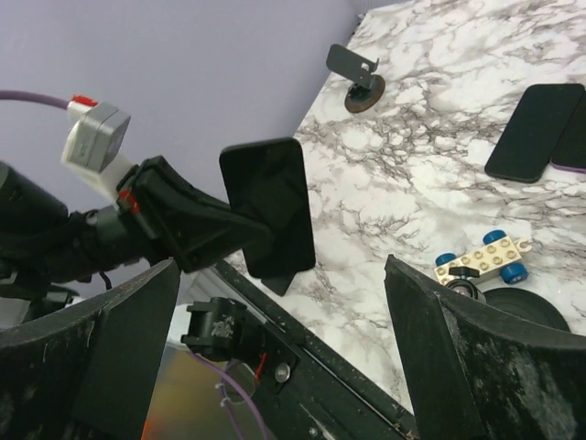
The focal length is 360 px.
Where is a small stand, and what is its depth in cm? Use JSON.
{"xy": [367, 89], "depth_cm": 72.7}
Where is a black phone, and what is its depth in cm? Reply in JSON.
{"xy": [263, 173], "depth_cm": 30.6}
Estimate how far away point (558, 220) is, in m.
0.416
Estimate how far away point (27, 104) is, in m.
0.586
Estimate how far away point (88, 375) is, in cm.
8.4
